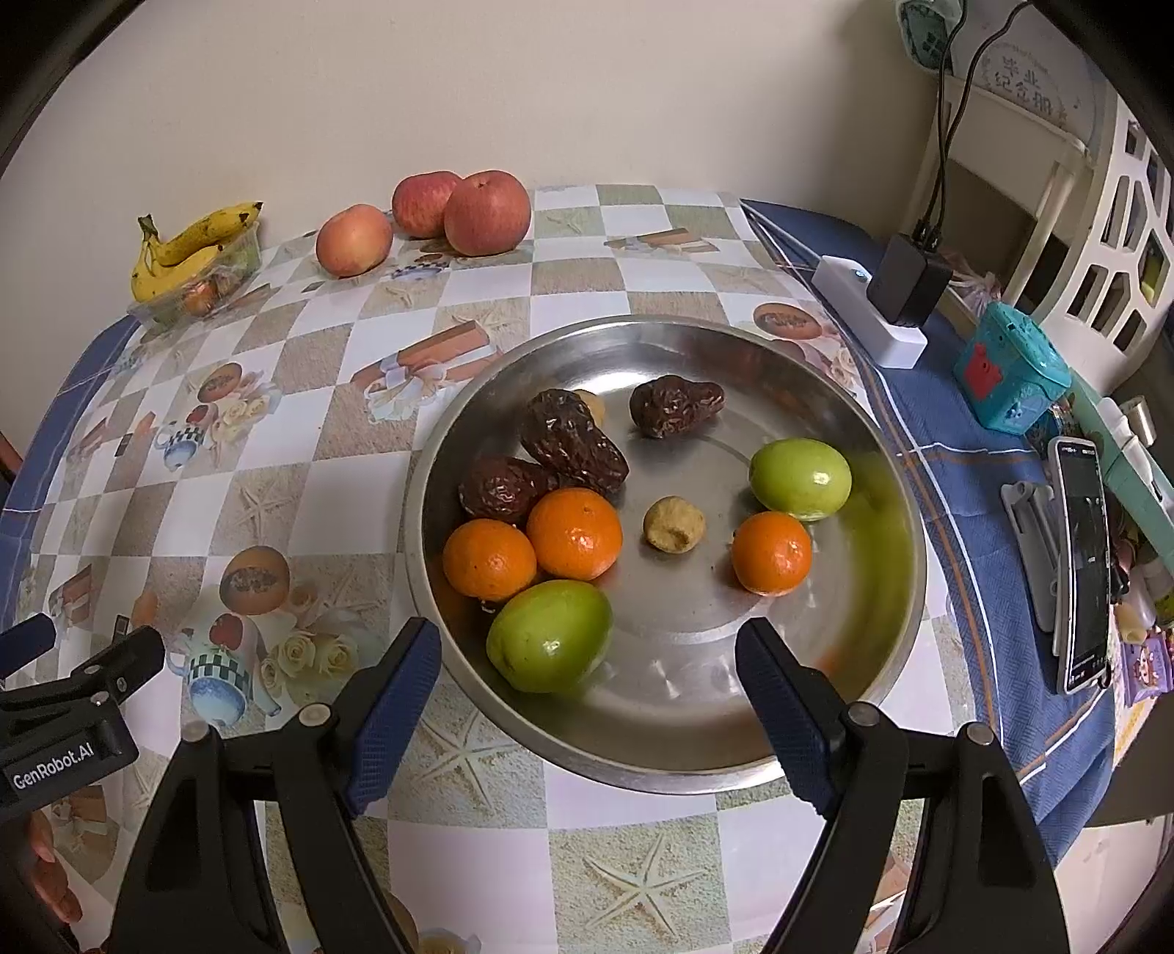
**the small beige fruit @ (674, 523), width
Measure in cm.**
2.6

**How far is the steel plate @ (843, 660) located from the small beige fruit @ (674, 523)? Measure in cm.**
9.7

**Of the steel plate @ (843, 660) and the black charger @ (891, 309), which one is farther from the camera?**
black charger

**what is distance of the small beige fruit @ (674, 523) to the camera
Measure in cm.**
18.6

